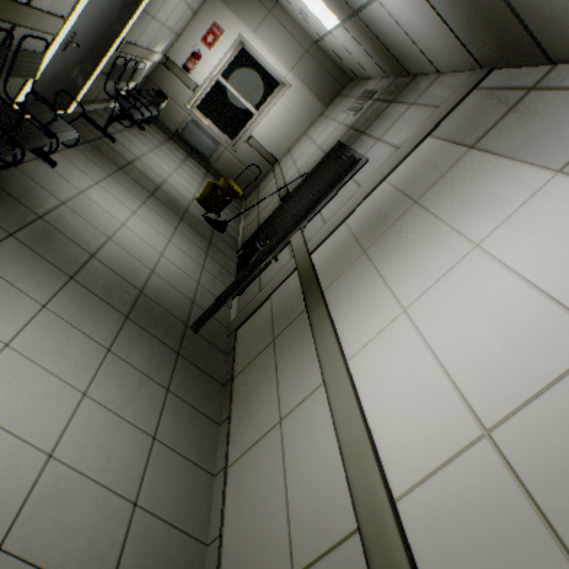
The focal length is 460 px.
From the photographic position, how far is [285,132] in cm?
983

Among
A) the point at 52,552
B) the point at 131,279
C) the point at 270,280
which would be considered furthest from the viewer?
the point at 270,280

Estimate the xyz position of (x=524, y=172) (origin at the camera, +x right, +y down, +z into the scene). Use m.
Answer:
(1.29, -0.60, 2.56)

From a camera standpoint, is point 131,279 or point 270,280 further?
point 270,280

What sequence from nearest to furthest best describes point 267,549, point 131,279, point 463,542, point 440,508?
point 463,542, point 440,508, point 267,549, point 131,279

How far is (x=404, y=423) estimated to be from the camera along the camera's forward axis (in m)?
2.00

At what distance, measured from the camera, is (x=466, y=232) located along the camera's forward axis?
2.60 meters

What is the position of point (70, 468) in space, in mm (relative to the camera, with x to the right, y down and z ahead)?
(-1058, 908, 2235)

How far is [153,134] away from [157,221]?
3.99 metres

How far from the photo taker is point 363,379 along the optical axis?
2440 millimetres

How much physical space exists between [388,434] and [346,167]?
7.48 ft

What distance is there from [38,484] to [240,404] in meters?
1.59

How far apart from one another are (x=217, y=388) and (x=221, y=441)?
0.63 meters

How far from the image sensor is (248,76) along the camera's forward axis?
9541 mm

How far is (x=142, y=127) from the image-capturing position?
27.8 feet

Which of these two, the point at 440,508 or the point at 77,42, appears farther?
the point at 77,42

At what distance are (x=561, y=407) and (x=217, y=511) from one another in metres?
1.95

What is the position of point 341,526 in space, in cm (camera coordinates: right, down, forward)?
(23, 99, 188)

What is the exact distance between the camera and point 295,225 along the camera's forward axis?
150 inches

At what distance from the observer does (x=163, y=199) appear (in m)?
6.39

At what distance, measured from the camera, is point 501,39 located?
11.0 ft

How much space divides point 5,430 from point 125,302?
5.53 feet

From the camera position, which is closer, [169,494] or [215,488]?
[169,494]
